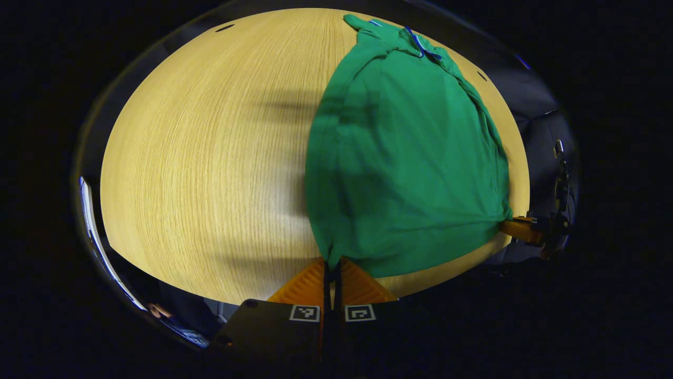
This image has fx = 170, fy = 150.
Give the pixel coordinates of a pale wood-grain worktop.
210,157
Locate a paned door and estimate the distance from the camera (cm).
Can't see any paned door
